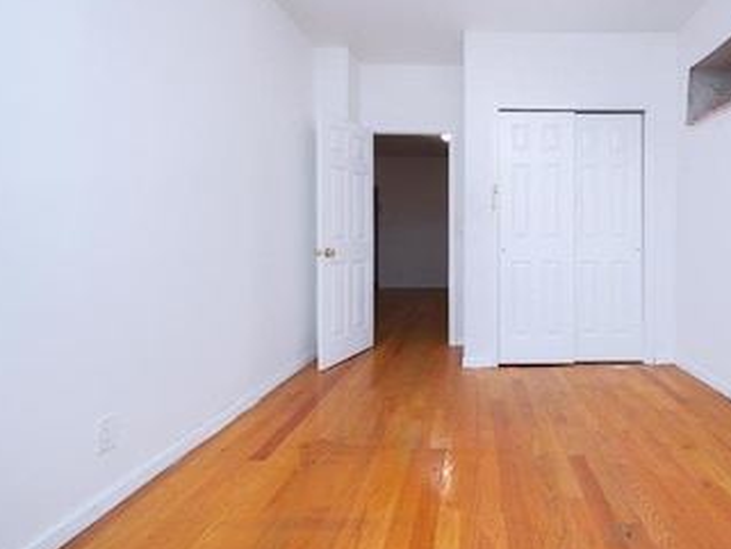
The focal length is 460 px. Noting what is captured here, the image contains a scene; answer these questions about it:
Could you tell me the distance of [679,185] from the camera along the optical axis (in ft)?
9.24

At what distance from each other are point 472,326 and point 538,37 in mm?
2241

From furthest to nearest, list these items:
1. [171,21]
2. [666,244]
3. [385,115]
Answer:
[385,115] → [666,244] → [171,21]

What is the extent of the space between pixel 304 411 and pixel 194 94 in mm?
1724

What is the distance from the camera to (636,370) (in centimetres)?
296

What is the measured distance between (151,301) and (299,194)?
5.59 feet

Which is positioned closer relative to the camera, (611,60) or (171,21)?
(171,21)

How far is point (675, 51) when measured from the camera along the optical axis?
9.22 ft

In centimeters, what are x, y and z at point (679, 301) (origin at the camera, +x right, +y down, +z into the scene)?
(232, 21, 290)

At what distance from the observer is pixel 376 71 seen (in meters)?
4.19

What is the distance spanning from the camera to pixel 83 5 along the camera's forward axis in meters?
1.82

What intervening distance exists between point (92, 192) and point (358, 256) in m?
2.29

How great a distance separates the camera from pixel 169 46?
2.25 meters

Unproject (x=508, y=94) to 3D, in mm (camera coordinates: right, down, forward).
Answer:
(1112, -1361, 3201)

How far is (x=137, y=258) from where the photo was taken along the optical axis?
211cm

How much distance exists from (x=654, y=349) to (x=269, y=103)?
319 centimetres

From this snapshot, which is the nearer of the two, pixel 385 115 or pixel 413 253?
pixel 385 115

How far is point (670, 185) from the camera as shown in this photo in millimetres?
2903

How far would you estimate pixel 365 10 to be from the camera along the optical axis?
10.3ft

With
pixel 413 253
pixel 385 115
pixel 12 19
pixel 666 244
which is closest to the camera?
pixel 12 19

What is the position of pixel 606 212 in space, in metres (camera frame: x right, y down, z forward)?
(1.86, -0.47, 3.10)

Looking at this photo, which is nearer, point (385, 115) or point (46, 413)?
point (46, 413)

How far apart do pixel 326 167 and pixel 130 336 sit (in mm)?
1886
